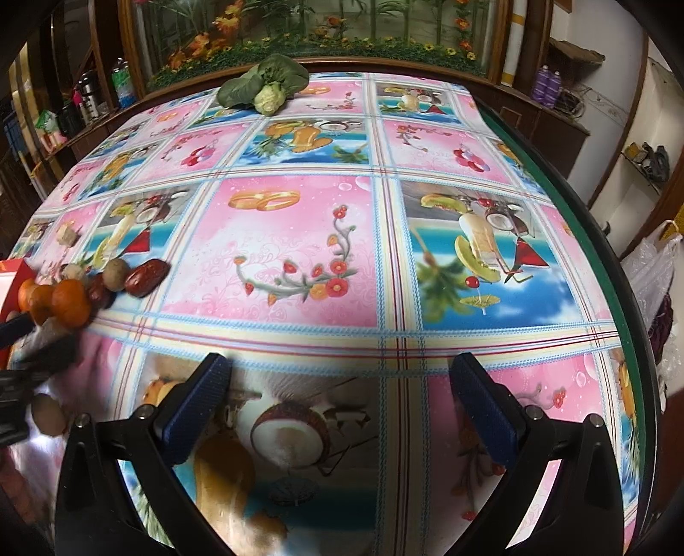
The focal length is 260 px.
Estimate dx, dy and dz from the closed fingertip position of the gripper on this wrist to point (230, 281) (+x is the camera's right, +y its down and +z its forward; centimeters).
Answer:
(-6.2, -3.7, 1.0)

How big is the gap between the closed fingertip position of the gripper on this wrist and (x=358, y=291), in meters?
0.03

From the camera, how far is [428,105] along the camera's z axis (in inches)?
12.91

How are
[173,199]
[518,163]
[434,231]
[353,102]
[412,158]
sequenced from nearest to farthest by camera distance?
[434,231], [173,199], [412,158], [518,163], [353,102]

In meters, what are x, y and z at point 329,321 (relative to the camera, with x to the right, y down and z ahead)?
(-0.005, 0.019, 0.126)

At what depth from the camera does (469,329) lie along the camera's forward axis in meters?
0.12

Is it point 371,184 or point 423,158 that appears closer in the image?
point 371,184

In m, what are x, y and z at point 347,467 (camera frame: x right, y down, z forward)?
(0.003, 0.074, 0.087)

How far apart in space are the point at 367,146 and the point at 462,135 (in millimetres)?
145

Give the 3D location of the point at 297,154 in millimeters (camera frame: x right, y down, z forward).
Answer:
(-39, -118, 221)

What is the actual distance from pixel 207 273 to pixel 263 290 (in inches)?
1.55

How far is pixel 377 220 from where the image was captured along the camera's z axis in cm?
16.8

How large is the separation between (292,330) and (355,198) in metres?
0.11

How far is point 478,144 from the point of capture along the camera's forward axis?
0.26 metres

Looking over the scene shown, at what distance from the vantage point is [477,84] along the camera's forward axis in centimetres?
81.2

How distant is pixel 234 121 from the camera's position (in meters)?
0.29

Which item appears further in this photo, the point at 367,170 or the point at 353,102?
the point at 353,102

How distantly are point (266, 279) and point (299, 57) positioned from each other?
123.7 centimetres

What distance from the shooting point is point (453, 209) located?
0.18 metres

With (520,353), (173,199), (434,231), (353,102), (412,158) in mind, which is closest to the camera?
(520,353)

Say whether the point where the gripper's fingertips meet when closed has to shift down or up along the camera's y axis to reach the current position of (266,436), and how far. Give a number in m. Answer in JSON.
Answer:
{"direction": "down", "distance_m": 0.028}

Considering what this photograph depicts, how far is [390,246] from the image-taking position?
154 millimetres

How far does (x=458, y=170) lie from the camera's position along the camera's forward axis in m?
0.21

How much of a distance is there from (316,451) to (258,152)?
0.25m

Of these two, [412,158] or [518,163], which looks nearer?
[412,158]

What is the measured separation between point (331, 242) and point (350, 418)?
0.10 m

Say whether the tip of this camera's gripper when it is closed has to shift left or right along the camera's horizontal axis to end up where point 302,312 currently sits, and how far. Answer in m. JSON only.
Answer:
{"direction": "left", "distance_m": 0.019}
